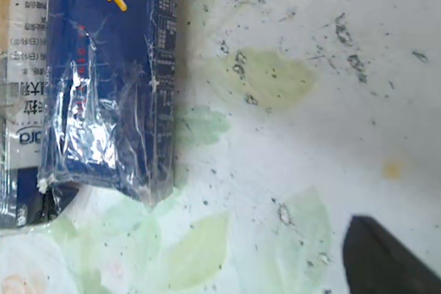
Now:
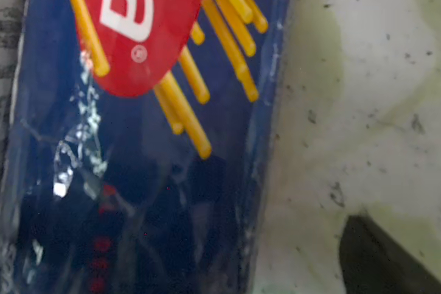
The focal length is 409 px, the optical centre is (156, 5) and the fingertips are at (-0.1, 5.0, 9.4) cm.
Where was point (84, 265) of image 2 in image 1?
[75, 61]
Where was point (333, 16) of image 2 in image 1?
out of view
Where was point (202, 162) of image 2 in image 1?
[122, 12]
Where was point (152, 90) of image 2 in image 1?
out of view
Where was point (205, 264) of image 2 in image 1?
[129, 58]
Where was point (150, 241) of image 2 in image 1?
[101, 47]
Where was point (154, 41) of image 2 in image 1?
out of view
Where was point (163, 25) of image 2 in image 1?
out of view
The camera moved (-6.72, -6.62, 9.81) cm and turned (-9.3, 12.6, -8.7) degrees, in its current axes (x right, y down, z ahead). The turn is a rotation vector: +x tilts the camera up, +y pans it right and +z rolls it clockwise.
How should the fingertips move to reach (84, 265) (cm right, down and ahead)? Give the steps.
Same point in image 1: (75, 61)
Lens distortion: small
Corrected for the turn = (75, 61) rotated by (9.3, -12.6, 8.7) degrees = (-26, -25)
Shift in y = -25 - 265 = -290 px
Pixels from centre = -25 - 5 = -30 px
Depth = (focal length * move down - pixels from centre * move ahead) / shift = (409 * (-6.62) - (-30) * 9.81) / (-290) = (-2707.58 - (-294.3)) / (-290) = -2413.28 / (-290) = 8.3 cm
Right of the camera ~ -1.5 cm
Down from the camera ~ 4.9 cm
From the fingertips = (right, down, depth) - fingertips = (-1.5, 4.9, 8.3) - (-0.1, 5.0, 9.4) = (-1.4, -0.1, -1.1) cm
Would closing now pinch that exact spot? yes
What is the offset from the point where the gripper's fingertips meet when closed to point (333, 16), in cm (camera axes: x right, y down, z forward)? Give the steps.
Same point in image 1: out of view, so can't triangulate
Depth by eye ~ 12.5 cm
Right of the camera = (x - centre x) * depth / focal length = (333 - 156) * 12.5 / 409 = 5.4 cm
Down from the camera = (y - centre y) * depth / focal length = (16 - 5) * 12.5 / 409 = 0.3 cm
From the fingertips = (right, down, depth) - fingertips = (5.4, 0.3, 12.5) - (-0.1, 5.0, 9.4) = (5.5, -4.7, 3.1) cm
Would closing now pinch that exact spot? no
